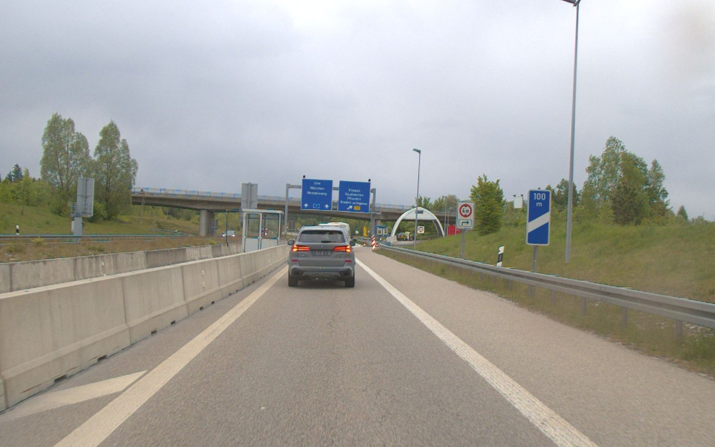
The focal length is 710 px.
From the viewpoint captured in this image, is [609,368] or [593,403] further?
[609,368]

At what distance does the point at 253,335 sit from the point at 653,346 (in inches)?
231

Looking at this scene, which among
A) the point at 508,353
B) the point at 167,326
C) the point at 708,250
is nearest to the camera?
the point at 508,353

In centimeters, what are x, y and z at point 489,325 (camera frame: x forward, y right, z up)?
(1256, 233, -171)

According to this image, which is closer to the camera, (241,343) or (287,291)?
(241,343)

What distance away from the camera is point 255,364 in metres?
8.47

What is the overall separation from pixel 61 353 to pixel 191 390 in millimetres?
1477

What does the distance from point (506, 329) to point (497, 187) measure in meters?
61.0

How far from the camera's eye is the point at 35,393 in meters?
6.51

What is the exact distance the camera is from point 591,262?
87.5 feet

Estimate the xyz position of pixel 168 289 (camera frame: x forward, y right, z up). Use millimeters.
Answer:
(11844, -3150, -1042)

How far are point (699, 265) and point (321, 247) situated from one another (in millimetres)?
10011

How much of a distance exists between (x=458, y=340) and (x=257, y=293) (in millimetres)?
8662

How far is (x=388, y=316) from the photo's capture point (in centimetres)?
1354

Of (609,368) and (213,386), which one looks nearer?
(213,386)

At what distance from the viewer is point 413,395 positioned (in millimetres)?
6894

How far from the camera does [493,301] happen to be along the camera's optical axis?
17.2 meters

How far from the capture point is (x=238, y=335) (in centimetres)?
1073

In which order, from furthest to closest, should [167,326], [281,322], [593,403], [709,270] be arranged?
1. [709,270]
2. [281,322]
3. [167,326]
4. [593,403]

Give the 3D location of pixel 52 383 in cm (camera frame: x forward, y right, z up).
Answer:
(688, -296, -148)

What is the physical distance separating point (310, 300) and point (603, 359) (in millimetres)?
8674

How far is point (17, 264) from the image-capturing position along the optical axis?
1413cm

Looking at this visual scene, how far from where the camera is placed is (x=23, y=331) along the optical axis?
6.52 m
